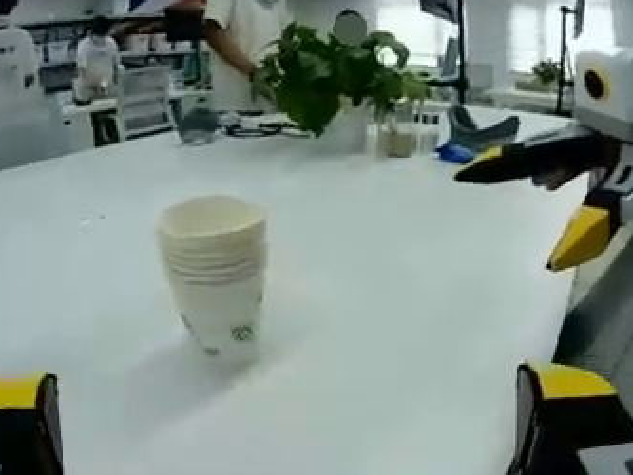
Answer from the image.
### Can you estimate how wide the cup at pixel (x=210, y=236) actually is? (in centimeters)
Approximately 6 centimeters

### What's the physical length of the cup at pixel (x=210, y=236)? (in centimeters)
Approximately 12 centimeters

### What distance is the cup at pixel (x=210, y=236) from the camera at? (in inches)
Approximately 9 inches

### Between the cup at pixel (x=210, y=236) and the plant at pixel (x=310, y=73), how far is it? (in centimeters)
Approximately 66 centimeters

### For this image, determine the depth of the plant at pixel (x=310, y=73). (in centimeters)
Approximately 82 centimeters

